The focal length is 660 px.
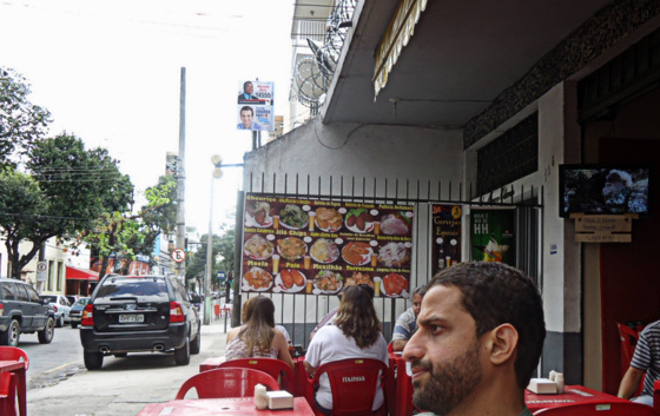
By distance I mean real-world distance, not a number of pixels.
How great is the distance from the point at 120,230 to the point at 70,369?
90.5 feet

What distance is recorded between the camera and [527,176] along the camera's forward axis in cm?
810

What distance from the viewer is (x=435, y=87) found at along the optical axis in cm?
840

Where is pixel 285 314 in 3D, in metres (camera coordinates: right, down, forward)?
(-0.67, 1.63, 10.12)

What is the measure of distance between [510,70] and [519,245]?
6.81ft

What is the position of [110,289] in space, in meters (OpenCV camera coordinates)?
(-3.89, 1.45, 11.90)

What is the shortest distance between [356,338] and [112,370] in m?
8.13

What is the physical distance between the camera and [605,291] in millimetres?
6760

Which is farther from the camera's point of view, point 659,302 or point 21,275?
point 21,275

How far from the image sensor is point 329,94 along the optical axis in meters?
9.19

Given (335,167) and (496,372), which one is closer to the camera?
(496,372)

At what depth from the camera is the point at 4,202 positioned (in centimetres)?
2689

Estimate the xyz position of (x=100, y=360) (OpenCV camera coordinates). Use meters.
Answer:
(-4.09, 2.72, 11.95)

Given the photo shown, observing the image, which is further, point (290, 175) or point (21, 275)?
point (21, 275)

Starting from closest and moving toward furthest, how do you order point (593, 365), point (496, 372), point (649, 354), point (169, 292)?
1. point (496, 372)
2. point (649, 354)
3. point (593, 365)
4. point (169, 292)

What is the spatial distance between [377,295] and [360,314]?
298cm

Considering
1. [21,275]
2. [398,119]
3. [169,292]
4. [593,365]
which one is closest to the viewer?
[593,365]

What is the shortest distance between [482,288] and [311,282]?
21.0 ft

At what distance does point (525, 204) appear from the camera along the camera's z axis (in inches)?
281

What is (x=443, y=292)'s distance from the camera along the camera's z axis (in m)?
1.54

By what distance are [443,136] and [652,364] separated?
6470mm

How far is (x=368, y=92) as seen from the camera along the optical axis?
8.84m

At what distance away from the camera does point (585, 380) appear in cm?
675
